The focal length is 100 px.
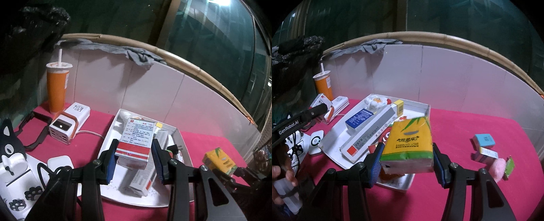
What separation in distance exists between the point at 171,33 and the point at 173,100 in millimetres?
396

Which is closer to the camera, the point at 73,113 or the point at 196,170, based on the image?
the point at 196,170

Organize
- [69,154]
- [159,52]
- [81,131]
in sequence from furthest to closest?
[159,52] → [81,131] → [69,154]

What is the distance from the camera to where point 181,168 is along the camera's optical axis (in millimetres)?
65

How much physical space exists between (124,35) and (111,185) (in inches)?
23.96

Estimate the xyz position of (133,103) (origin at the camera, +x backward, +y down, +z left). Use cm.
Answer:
(-39.5, -4.1, 0.8)

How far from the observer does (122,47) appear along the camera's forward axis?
11.83 inches

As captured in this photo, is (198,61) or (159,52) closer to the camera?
(159,52)

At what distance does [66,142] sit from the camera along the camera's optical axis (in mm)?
216

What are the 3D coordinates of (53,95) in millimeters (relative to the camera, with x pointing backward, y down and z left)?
(-244, -56, 247)

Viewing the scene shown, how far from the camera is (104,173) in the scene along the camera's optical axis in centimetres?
6.6

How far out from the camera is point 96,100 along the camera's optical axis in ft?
1.236

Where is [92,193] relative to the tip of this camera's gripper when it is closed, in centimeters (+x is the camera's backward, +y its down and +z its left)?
(8.7, 1.1, 2.4)

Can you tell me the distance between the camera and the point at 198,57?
0.497m

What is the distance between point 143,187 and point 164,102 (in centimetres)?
32.3

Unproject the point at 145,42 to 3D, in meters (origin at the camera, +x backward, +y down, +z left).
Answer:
(-0.439, -0.362, -0.053)

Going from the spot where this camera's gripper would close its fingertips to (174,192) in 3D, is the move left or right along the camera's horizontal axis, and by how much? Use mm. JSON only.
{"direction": "right", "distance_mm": 23}

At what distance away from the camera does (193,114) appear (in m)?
0.442

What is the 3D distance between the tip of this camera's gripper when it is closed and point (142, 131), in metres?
0.029

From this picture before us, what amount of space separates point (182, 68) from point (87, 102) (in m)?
0.405

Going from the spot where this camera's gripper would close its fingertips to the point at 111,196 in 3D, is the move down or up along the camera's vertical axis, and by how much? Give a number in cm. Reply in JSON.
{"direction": "down", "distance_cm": 12.7}

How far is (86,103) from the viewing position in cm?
37.9

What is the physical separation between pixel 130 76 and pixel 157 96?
0.426 ft

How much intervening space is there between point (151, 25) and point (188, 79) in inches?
13.33

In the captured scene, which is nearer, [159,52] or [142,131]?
[142,131]

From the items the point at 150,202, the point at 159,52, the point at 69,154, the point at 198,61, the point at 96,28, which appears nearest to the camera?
the point at 150,202

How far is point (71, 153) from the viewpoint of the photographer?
8.19 inches
